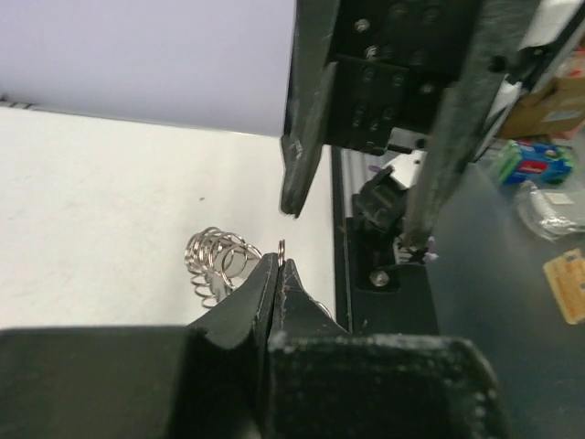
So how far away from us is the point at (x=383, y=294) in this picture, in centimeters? about 57.3 cm
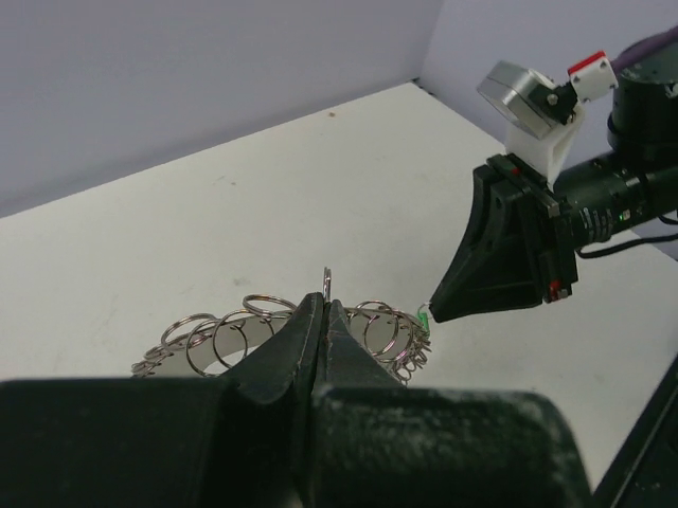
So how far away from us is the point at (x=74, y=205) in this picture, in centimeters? about 57.1 cm
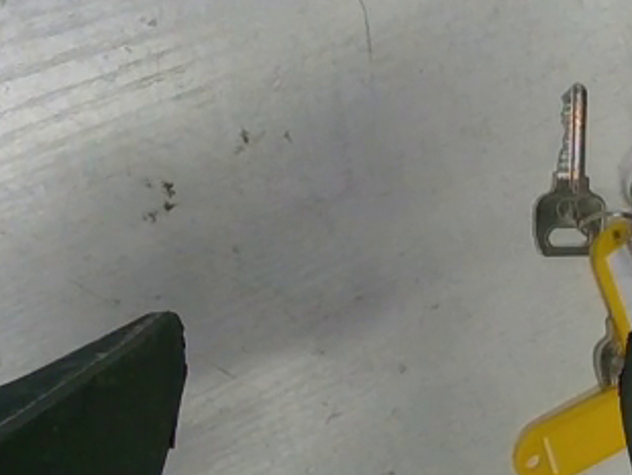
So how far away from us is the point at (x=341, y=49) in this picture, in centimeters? about 22.1 cm
